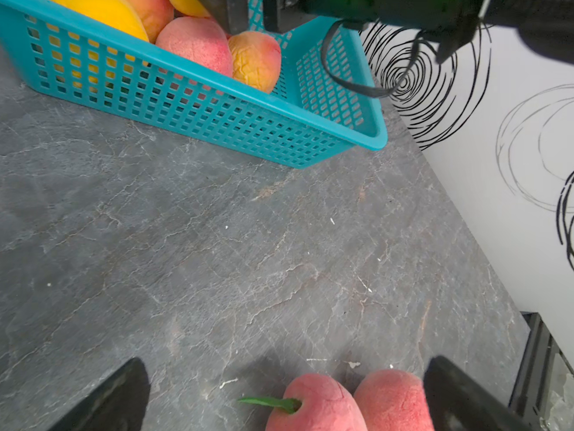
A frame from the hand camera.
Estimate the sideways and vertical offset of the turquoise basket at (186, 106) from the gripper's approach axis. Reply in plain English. Aligning the claw with the turquoise basket at (186, 106) in the gripper's frame takes 84 millimetres to the left and 45 millimetres up.
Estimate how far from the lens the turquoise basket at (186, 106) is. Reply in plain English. The estimated depth of the turquoise basket at (186, 106) from the camera is 249 millimetres.
